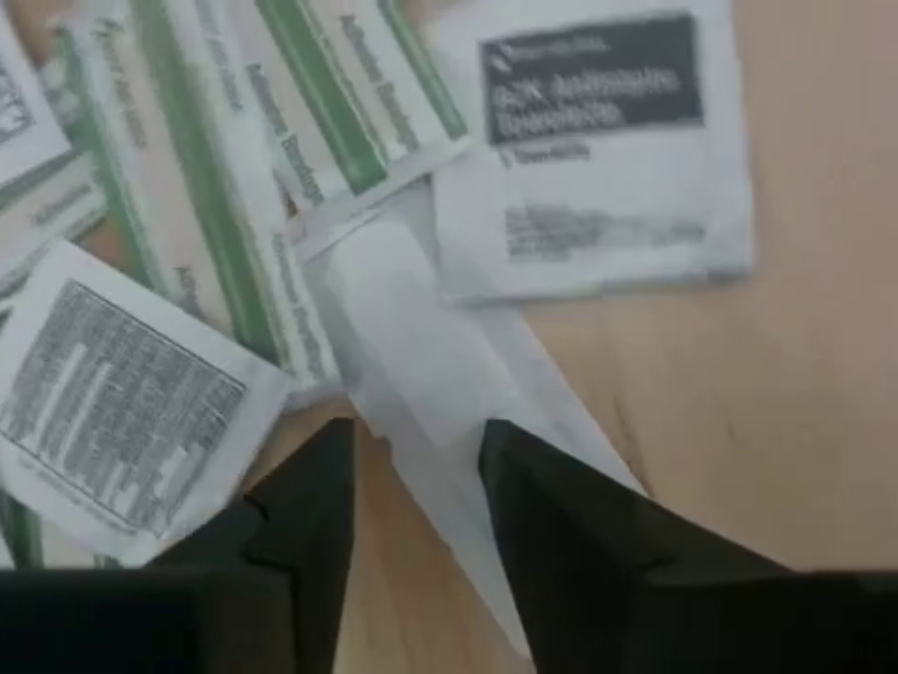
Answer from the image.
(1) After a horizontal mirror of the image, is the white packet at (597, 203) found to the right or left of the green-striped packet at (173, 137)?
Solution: left
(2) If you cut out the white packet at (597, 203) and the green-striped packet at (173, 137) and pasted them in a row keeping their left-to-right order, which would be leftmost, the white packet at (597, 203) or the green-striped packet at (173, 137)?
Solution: the green-striped packet
